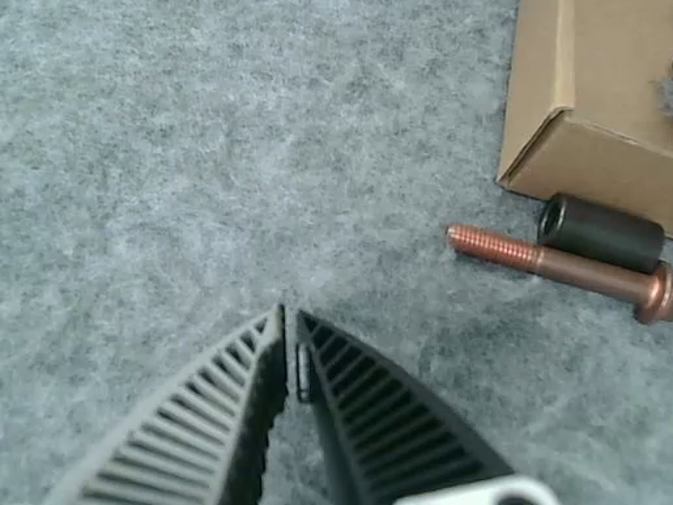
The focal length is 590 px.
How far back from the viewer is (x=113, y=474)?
0.288ft

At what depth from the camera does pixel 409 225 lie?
7.70 inches

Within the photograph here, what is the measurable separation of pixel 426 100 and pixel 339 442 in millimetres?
155

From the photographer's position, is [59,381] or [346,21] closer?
[59,381]

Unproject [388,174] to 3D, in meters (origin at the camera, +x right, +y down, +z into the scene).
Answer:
(0.018, -0.027, 0.203)

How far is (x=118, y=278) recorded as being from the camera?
0.581ft

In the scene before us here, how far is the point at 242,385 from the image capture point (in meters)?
0.111

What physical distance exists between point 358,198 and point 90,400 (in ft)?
0.330

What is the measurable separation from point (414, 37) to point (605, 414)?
15.4 centimetres

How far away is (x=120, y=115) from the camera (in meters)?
0.200

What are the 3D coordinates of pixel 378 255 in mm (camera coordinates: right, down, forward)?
(14, 1, 189)

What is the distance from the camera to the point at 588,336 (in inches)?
7.29

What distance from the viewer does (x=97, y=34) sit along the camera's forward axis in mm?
210

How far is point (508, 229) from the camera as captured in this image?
201mm

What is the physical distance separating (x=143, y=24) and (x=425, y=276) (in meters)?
0.134

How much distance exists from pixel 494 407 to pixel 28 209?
15.3 centimetres

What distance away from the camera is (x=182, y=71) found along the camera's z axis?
0.209 meters

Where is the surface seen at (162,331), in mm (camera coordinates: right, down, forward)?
(-50, 23, 172)

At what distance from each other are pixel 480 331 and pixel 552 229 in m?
0.042
